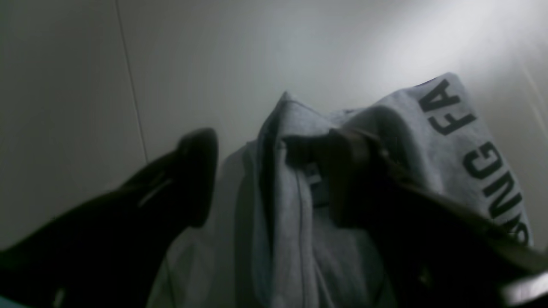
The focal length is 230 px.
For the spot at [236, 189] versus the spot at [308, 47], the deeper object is the spot at [308, 47].
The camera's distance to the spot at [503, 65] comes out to 9.6 inches.
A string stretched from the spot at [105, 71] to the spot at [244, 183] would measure 5.9 inches.
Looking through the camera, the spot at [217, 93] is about 7.9 inches away.
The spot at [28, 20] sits 7.6 inches from the camera.
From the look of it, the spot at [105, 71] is 7.6 inches from the camera.
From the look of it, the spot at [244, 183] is 7.5 inches from the camera.
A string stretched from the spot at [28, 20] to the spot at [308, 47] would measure 9.6 inches.
